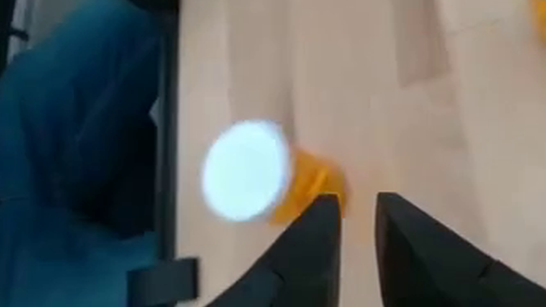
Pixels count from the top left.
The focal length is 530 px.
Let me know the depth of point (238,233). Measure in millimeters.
Approximately 316 mm
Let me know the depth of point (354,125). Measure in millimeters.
Approximately 286 mm
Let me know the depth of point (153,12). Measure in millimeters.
Approximately 396 mm
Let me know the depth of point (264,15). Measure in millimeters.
Approximately 344 mm
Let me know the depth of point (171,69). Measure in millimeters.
Approximately 385 mm
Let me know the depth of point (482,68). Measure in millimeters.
Approximately 253 mm
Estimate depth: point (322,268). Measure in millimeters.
Approximately 73 mm
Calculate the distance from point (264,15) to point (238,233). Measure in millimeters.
Approximately 141 mm
